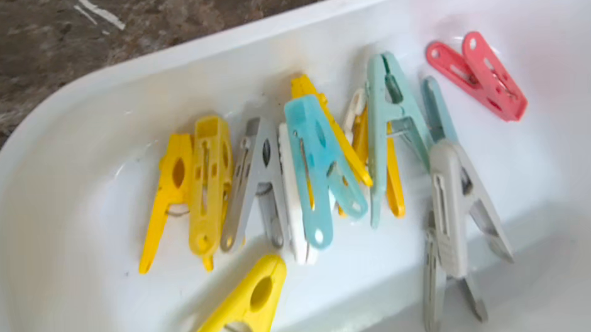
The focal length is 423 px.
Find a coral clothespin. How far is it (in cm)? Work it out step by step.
Position in the image: (477, 76)
Edges: (466, 92), (495, 54)
Apparent span = √((495 - 466)² + (92 - 54)²) = 48 px
Physical span ≈ 2.3 cm
Depth = focal length · physical span / apparent span = 423 · 2.3 / 48 = 20.3 cm
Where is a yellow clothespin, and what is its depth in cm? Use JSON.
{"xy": [240, 314], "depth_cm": 17.6}
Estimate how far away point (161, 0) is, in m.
0.195
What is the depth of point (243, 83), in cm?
18.3
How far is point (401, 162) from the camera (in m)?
0.211
